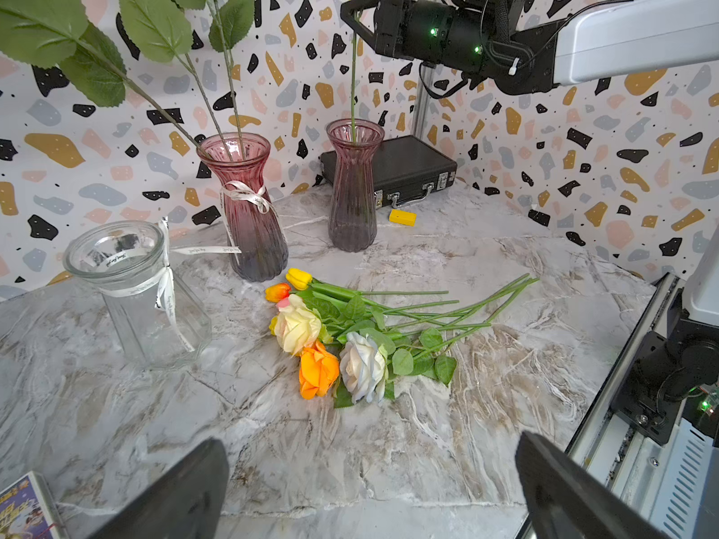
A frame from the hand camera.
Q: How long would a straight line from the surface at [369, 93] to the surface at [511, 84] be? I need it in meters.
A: 0.555 m
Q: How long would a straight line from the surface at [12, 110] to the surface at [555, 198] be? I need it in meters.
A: 1.011 m
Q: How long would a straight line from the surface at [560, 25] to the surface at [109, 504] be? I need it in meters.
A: 0.663 m
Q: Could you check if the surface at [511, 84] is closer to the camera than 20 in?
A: yep
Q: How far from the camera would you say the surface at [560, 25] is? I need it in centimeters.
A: 30.4 cm
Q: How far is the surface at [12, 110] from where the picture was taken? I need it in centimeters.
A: 42.2 cm
